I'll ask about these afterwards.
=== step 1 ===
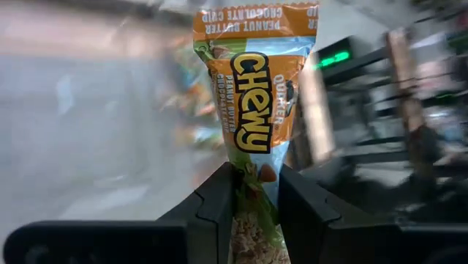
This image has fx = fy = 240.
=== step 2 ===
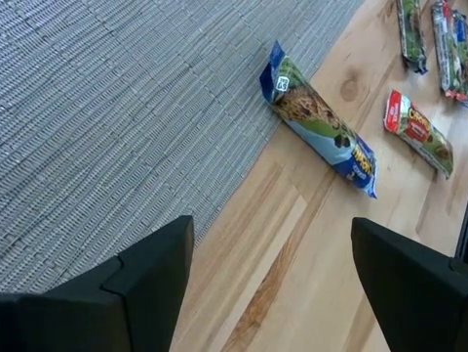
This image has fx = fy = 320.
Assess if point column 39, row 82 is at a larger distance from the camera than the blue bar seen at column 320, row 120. No.
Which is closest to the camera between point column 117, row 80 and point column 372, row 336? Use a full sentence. Of point column 372, row 336 and point column 117, row 80, the one nearer the lens is point column 117, row 80.
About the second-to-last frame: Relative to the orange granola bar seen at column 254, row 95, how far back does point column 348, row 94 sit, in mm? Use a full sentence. From the camera, point column 348, row 94 is more distant than the orange granola bar seen at column 254, row 95 by 1732 millimetres.
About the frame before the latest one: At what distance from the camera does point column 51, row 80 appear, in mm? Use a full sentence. The estimated depth of point column 51, row 80 from the camera is 279 millimetres.
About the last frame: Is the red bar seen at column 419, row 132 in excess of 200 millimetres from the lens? Yes.
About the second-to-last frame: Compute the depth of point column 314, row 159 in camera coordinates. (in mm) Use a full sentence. Looking through the camera, point column 314, row 159 is about 565 millimetres away.
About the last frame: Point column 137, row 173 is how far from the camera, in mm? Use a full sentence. From the lens, point column 137, row 173 is about 147 millimetres away.
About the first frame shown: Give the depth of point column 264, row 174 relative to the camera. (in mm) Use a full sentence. In camera coordinates, point column 264, row 174 has a depth of 85 millimetres.
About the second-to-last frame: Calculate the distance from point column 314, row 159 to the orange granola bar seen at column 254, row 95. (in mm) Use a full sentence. Point column 314, row 159 and the orange granola bar seen at column 254, row 95 sit about 523 millimetres from each other.
